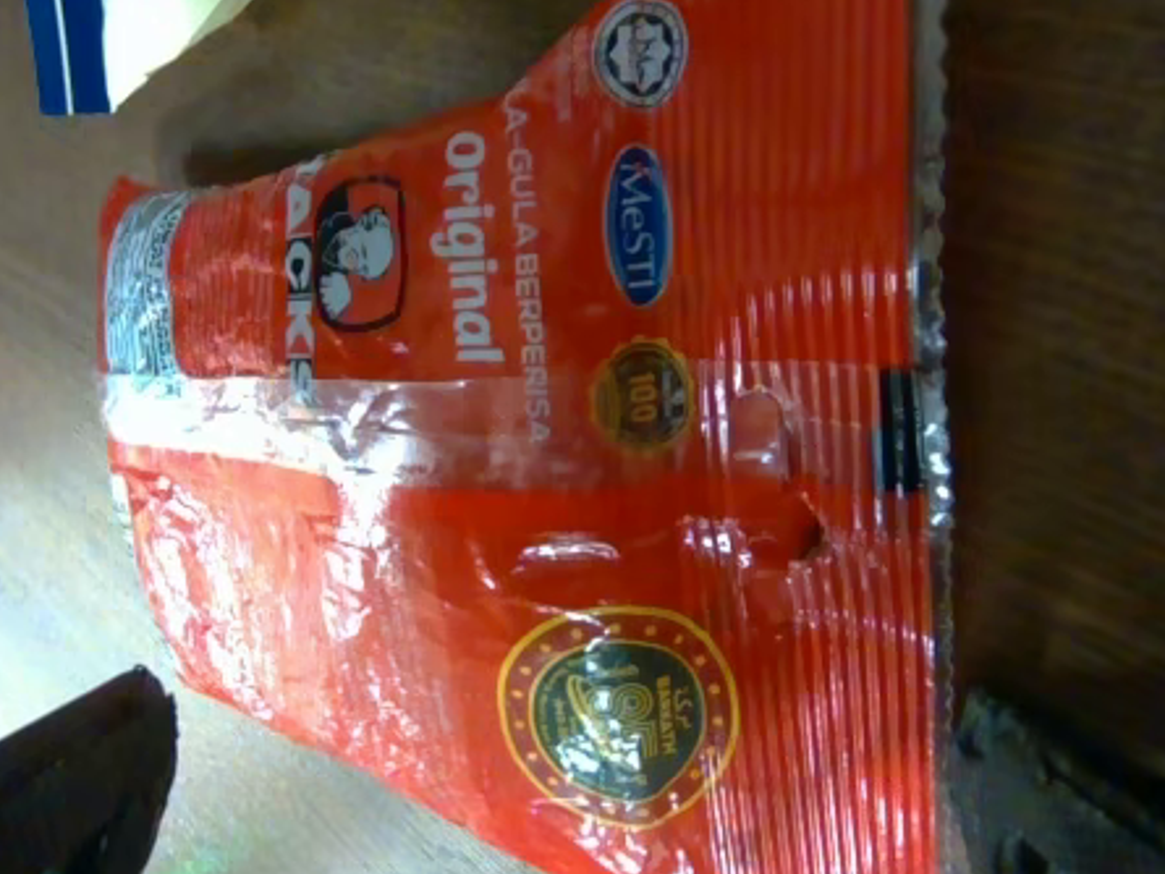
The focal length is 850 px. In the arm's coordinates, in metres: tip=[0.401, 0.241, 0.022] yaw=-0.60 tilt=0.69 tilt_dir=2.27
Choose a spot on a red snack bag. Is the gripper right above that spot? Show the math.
Red snack bag: at (524, 354)
Spot straight below the gripper: (558, 720)
Offset right in the image ≈ -0.005 m
Offset up in the image ≈ 0.041 m
Image right, in the arm's axes = (cos(yaw), sin(yaw)) = (cos(-0.60), sin(-0.60)) = (0.825, -0.565)
Image up, in the arm's axes = (-sin(yaw), cos(yaw)) = (0.565, 0.825)
Move = offset right × image right + offset up × image up = -0.005 × (0.825, -0.565) + 0.041 × (0.565, 0.825) = (0.019, 0.037) m
New position = tip + move = (0.401, 0.241) + (0.019, 0.037) = (0.420, 0.278) m
Distance to move = √(0.019² + 0.037²) = 0.042 m
Lined up (within 0.02 m)? 0.042 ≥ 0.02, so no
